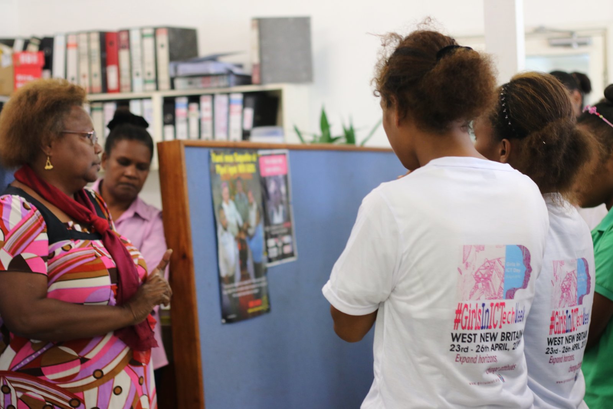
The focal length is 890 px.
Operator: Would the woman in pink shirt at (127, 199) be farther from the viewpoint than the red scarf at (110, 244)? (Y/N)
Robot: Y
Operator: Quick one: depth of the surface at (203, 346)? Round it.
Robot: I'd say 238 centimeters.
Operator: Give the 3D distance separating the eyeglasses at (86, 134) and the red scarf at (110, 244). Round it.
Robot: Somewhere around 30 centimeters.
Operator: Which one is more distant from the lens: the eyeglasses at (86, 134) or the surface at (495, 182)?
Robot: Looks like the eyeglasses at (86, 134).
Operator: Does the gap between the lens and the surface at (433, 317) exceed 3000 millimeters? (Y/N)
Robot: N
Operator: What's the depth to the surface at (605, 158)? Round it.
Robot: Roughly 243 centimeters.
